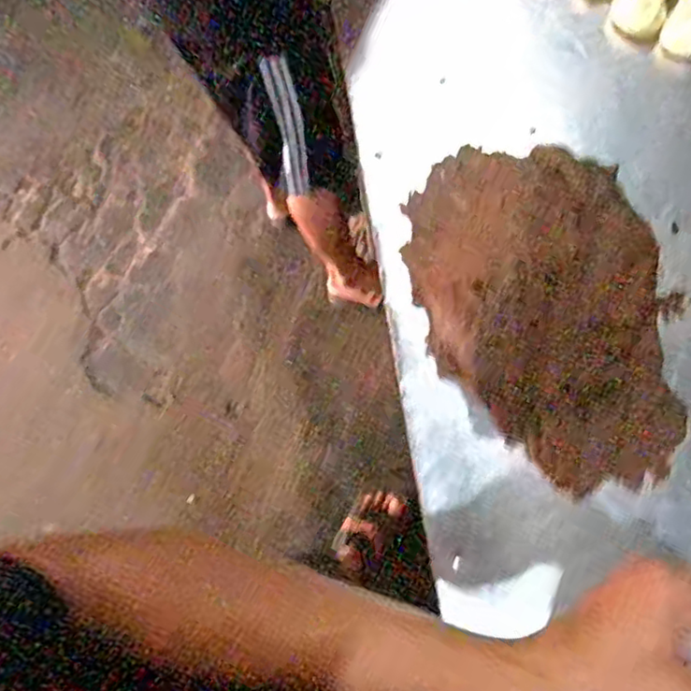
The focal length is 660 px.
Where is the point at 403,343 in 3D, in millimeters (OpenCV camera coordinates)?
(56, -2, 606)

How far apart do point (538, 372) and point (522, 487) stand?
0.10 m

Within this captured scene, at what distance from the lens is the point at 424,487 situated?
55.2 cm

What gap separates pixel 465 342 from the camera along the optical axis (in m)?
0.56

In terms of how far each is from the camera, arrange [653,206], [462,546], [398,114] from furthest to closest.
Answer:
1. [398,114]
2. [653,206]
3. [462,546]

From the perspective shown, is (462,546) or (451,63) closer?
(462,546)

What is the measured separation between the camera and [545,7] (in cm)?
72.8

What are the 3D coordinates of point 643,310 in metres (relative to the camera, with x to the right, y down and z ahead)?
(0.264, -0.031, 0.558)

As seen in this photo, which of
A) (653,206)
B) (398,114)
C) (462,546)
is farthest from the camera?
(398,114)

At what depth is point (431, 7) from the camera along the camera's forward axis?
0.74 metres

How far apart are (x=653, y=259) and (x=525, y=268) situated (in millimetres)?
125

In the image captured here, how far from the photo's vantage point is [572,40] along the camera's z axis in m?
0.71

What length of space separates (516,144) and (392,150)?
12.9 cm

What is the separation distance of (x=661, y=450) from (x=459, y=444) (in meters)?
0.17

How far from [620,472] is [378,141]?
409mm

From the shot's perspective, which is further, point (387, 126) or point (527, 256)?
point (387, 126)

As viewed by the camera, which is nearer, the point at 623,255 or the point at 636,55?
the point at 623,255

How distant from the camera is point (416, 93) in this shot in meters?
0.70

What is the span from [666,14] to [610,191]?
0.873 feet

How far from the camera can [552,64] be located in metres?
0.70

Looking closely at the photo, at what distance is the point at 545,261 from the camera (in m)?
0.55

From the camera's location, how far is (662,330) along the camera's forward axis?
57.7 cm

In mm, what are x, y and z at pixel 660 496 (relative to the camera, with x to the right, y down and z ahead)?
(264, 126, 523)
